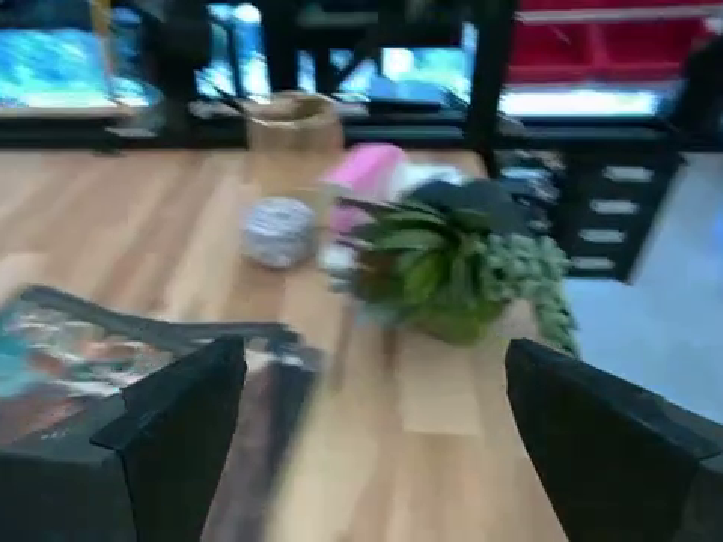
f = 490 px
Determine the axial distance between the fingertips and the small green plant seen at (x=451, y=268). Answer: 198 mm.
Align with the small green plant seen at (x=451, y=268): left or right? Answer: Right.
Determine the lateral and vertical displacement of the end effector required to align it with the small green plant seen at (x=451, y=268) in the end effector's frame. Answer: 64 mm right; 47 mm down.
